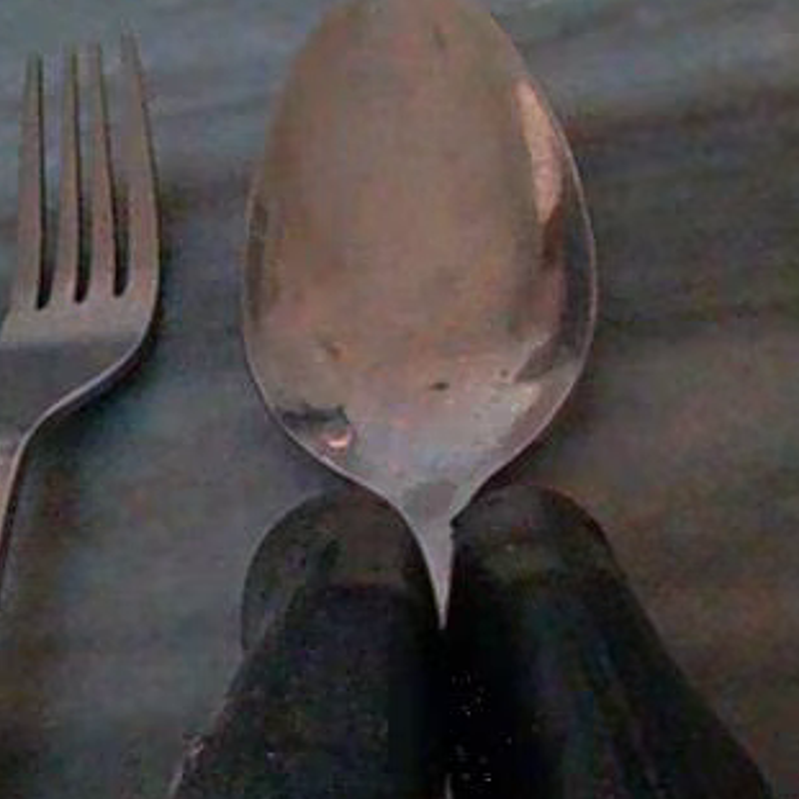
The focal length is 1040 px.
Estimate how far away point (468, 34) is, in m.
0.128
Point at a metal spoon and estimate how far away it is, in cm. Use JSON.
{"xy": [417, 278], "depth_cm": 12.3}
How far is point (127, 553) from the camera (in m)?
0.117
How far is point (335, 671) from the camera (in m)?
0.068
